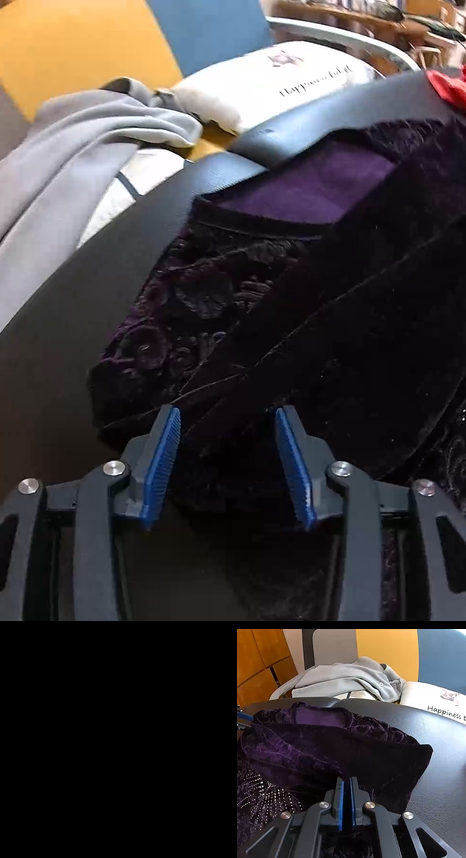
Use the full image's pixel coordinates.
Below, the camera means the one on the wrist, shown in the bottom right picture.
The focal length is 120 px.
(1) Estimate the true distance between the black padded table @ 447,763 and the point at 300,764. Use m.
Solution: About 0.245 meters
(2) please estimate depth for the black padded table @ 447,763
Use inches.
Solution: About 6.7 inches
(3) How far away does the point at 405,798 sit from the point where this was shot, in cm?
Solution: About 14.2 centimeters
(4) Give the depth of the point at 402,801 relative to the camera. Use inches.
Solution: About 5.5 inches
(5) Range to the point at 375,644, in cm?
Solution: About 57.0 centimeters
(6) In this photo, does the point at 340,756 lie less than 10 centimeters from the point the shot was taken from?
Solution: No
